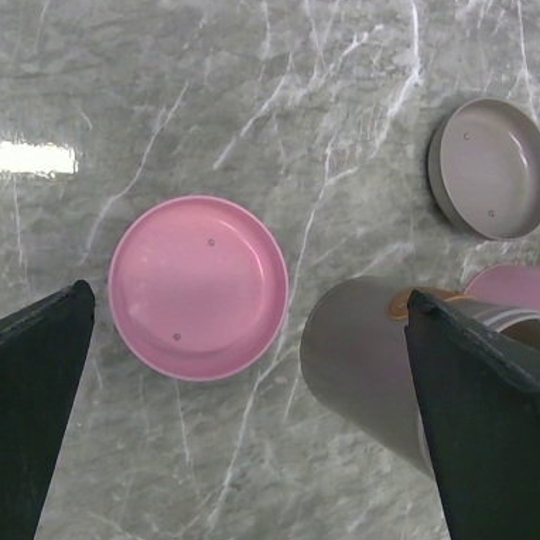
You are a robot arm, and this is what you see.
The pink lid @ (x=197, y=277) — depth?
It's about 14 inches away.
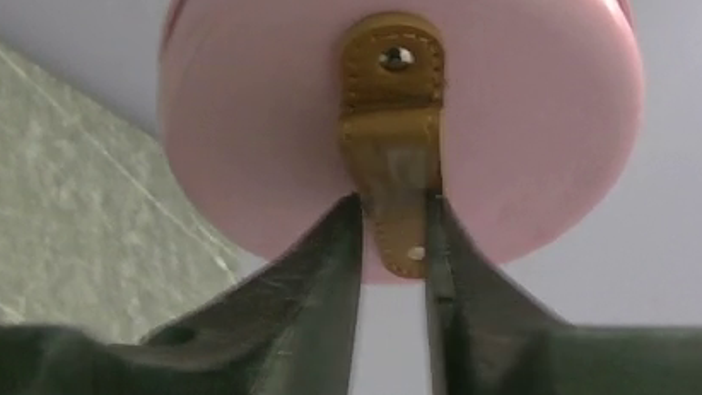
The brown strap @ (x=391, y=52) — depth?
It's about 5 inches away.
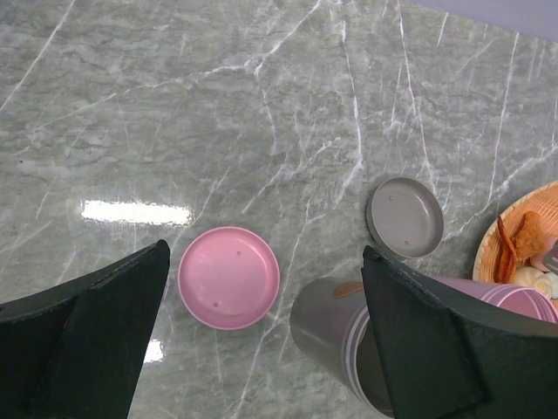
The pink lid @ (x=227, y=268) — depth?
It's about 16 inches away.
